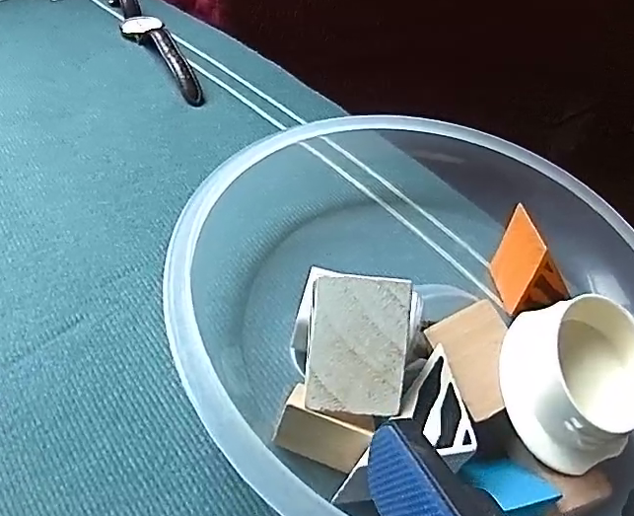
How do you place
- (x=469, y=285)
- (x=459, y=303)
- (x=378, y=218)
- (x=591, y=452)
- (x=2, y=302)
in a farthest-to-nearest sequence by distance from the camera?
(x=378, y=218)
(x=469, y=285)
(x=459, y=303)
(x=2, y=302)
(x=591, y=452)

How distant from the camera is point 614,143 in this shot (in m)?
1.581

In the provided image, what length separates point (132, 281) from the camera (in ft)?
0.794

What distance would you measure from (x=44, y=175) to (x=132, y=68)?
12.2 centimetres

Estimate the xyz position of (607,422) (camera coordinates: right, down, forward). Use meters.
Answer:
(0.104, 0.054, 0.187)

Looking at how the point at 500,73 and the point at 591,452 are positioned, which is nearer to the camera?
the point at 591,452

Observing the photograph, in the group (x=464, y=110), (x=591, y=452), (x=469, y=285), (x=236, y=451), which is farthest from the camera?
(x=464, y=110)

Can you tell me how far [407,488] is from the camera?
10.3 centimetres

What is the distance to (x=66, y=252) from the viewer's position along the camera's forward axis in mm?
246

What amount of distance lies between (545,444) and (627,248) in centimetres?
12.6

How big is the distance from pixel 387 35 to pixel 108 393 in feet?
1.523

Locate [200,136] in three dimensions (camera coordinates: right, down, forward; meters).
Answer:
(-0.062, -0.067, 0.324)

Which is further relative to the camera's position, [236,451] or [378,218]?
[378,218]

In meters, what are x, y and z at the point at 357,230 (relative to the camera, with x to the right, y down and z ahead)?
(0.020, -0.013, 0.290)

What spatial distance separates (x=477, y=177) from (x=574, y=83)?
88.4 cm

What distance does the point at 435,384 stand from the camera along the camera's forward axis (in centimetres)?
19.4

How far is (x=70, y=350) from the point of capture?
0.695ft

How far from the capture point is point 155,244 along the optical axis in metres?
0.260

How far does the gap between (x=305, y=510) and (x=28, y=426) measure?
10.2 centimetres

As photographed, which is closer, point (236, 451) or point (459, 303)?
point (236, 451)

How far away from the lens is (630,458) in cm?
22.1

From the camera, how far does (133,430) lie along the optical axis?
0.195 meters

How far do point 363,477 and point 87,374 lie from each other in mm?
105
